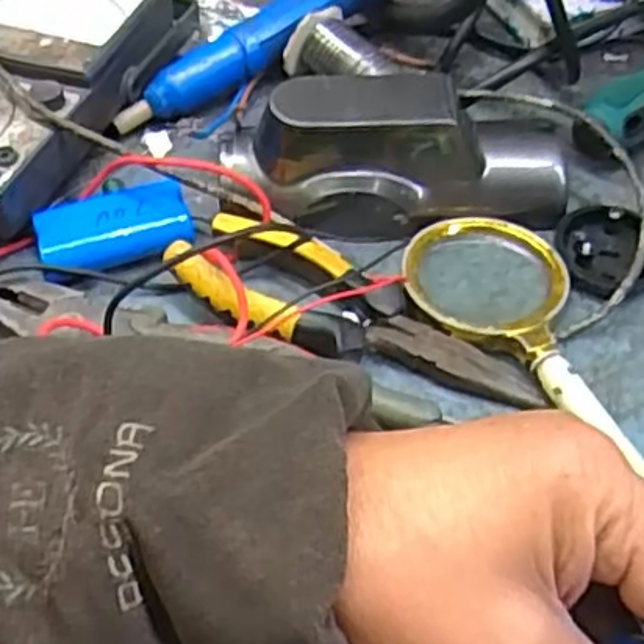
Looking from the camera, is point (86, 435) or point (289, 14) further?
point (289, 14)

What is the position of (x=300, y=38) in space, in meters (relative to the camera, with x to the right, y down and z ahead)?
(-0.011, -0.145, 0.460)

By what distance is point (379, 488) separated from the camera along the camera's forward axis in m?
0.241

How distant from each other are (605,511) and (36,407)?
0.500ft

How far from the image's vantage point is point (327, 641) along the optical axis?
225 millimetres

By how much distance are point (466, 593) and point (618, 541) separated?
0.040 metres

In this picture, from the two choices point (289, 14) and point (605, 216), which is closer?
point (605, 216)

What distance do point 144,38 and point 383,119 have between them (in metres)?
0.146

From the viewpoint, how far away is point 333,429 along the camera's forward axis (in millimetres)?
234

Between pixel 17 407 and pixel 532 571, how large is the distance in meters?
0.143

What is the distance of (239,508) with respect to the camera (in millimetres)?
224

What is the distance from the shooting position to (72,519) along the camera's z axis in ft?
0.764

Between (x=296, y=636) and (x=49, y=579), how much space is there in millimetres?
66

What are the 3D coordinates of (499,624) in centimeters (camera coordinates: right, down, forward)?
(4.3, 7.2, 22.8)

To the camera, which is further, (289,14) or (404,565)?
(289,14)

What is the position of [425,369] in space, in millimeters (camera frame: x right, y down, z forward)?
(41, 18, 366)

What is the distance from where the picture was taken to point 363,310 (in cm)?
38.0

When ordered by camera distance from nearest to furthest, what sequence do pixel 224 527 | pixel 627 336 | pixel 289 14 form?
1. pixel 224 527
2. pixel 627 336
3. pixel 289 14

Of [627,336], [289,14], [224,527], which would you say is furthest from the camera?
[289,14]

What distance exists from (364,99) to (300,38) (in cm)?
8.3

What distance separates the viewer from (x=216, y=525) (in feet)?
0.730

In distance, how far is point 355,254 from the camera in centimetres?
40.7

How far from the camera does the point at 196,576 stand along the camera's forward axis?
226mm
